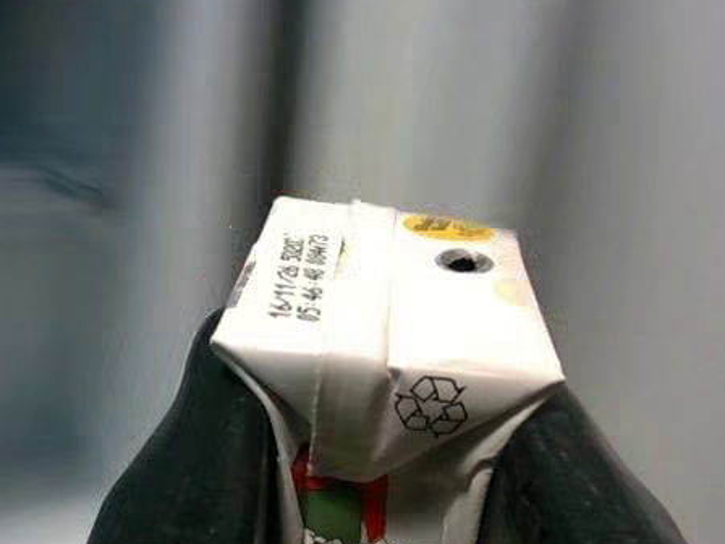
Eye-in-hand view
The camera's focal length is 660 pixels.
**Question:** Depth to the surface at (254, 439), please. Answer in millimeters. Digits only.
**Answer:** 63

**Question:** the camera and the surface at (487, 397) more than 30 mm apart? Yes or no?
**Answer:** Yes.

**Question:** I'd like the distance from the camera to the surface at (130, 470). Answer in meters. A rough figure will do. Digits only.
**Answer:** 0.06

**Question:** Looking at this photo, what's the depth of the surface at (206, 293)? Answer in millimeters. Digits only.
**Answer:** 239

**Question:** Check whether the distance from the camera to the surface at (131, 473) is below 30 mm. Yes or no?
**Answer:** No.

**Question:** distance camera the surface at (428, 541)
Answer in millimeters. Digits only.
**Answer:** 73

